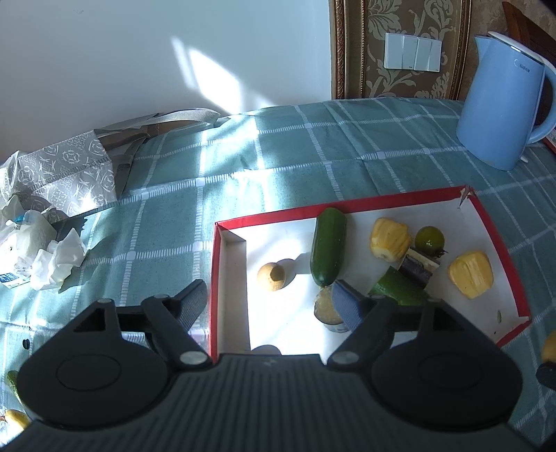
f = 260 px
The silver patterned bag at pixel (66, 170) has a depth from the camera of 0.311 meters.
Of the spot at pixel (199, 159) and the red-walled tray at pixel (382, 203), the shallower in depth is the red-walled tray at pixel (382, 203).
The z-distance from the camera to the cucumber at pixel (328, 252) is 0.235 meters.
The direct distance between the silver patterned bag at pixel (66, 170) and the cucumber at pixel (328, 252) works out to 0.397 meters.
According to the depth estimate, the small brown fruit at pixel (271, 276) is 0.235 meters from the camera.
